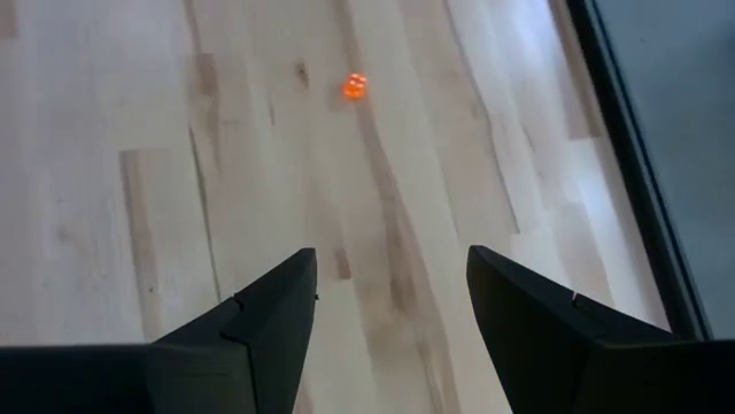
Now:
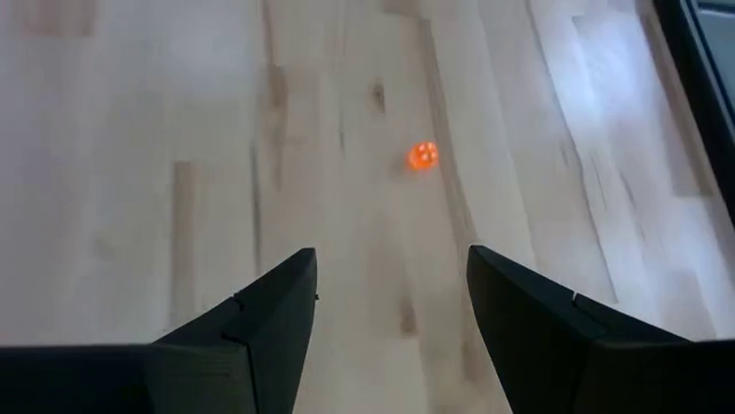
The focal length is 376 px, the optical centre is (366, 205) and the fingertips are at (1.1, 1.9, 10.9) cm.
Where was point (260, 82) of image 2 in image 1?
[188, 71]
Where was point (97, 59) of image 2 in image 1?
[27, 59]
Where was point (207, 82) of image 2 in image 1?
[138, 74]
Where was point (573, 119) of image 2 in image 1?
[481, 79]
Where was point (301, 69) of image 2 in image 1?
[228, 54]
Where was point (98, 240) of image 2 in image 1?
[59, 230]
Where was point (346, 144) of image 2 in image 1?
[276, 117]
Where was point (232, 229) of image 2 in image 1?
[182, 208]
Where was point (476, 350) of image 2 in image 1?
[402, 284]
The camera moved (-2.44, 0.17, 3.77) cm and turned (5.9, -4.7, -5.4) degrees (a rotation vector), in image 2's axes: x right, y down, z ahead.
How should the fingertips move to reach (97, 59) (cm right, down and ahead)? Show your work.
Same point in image 1: (27, 59)
Lens distortion: small
Corrected for the turn = (27, 59) rotated by (-5.9, 4.7, 5.4) degrees = (101, 83)
Parallax in y = 83 - 59 = 24 px
Pixels from centre = 83 - 205 = -122 px
Depth = (focal length × move down - pixels from centre × move ahead) / parallax = (376 × 0.17 - (-122) × 3.77) / 24 = (63.92 - (-459.94)) / 24 = 523.86 / 24 = 21.8 cm
Right of the camera ≈ -15.9 cm
Down from the camera ≈ -8.6 cm
Offset = (right, down, depth) - fingertips = (-15.9, -8.6, 21.8) - (1.1, 1.9, 10.9) = (-17.0, -10.5, 10.9) cm
Between the fingers? no
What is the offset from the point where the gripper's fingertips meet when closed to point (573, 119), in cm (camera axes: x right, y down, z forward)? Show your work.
Same point in image 1: (481, 79)
Lens distortion: small
Corrected for the turn = (481, 79) rotated by (-5.9, 4.7, 5.4) degrees = (522, 130)
Parallax in x = 522 - 573 = -51 px
Pixels from centre = 522 - 366 = 156 px
Depth = (focal length × move right - pixels from centre × move ahead) / parallax = (376 × (-2.44) - 156 × 3.77) / (-51) = (-917.44 - 588.12) / (-51) = -1505.56 / (-51) = 29.5 cm
Right of the camera ≈ 16.5 cm
Down from the camera ≈ -6.8 cm
Offset = (right, down, depth) - fingertips = (16.5, -6.8, 29.5) - (1.1, 1.9, 10.9) = (15.4, -8.7, 18.6) cm
Between the fingers? no
